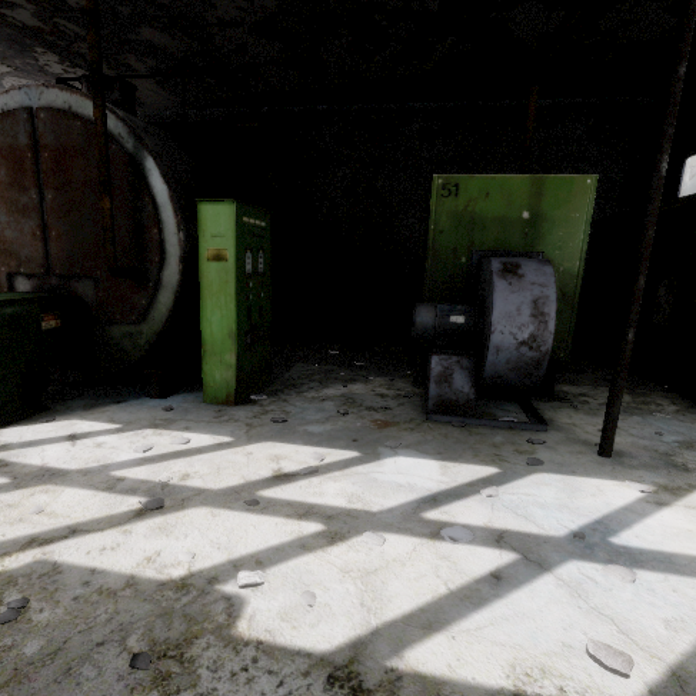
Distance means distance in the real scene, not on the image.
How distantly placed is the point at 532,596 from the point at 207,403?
428cm

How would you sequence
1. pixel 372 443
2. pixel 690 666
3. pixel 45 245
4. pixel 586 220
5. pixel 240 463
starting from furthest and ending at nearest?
pixel 586 220
pixel 45 245
pixel 372 443
pixel 240 463
pixel 690 666

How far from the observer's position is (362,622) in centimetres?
234

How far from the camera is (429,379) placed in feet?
18.7

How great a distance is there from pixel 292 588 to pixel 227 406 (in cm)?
339

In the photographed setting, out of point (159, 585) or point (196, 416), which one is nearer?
point (159, 585)

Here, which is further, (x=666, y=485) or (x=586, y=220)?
(x=586, y=220)

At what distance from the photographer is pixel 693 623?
2.49 m

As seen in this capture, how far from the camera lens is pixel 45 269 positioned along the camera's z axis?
225 inches

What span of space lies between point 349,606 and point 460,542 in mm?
997

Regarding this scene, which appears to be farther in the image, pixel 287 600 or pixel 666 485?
pixel 666 485

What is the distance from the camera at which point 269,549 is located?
9.47 feet

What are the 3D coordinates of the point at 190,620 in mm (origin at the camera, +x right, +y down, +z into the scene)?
(-816, 1416, 2264)

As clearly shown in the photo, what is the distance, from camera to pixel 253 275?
5.96 metres

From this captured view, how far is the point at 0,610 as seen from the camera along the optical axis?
2.24 m

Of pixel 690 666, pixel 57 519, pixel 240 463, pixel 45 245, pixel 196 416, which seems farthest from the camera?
pixel 45 245

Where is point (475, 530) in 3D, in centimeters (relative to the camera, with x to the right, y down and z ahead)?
(90, 131, 324)

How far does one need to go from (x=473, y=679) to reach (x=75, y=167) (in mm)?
6262

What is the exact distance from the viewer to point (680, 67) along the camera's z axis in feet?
13.2

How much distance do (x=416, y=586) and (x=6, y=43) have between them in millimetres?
15741

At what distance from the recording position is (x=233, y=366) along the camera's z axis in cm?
560

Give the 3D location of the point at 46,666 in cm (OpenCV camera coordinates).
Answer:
(-137, 145, 195)

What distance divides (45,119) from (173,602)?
18.6ft
